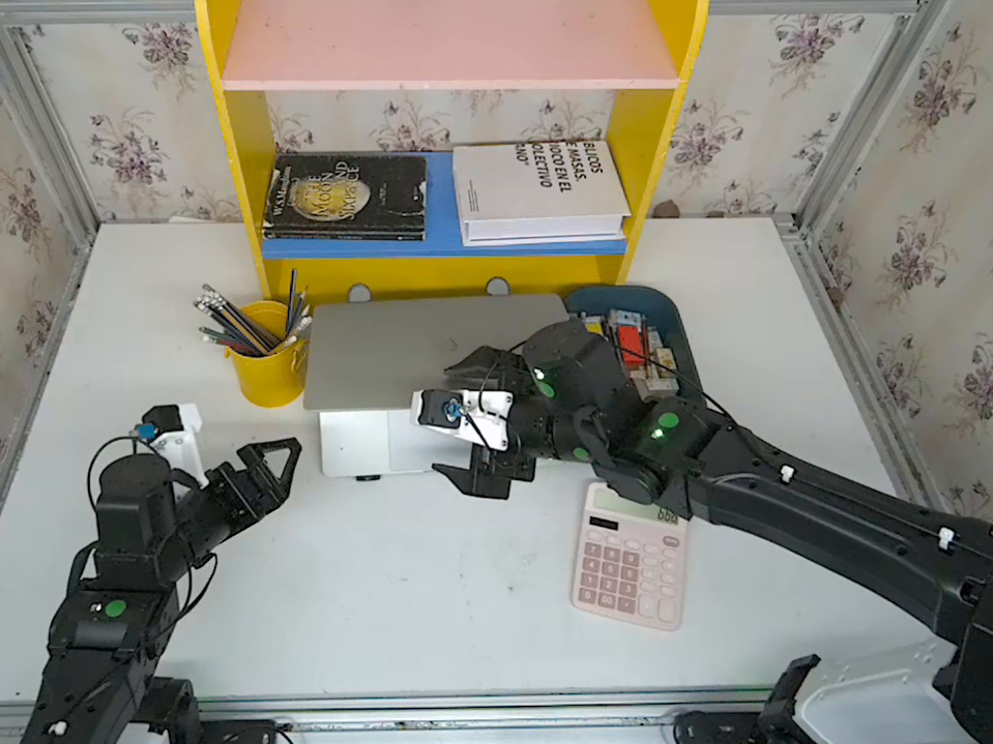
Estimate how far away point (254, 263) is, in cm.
101.0
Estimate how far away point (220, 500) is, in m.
0.72
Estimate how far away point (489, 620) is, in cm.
83.9
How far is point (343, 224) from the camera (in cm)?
100.6
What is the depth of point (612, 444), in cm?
60.2
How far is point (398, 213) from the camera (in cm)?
102.1
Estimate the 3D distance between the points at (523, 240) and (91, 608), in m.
0.65
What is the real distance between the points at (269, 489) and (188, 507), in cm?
7.4
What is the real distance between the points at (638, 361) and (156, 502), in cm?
66.1
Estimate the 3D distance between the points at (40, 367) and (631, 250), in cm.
85.5
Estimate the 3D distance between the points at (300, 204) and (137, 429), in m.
0.41
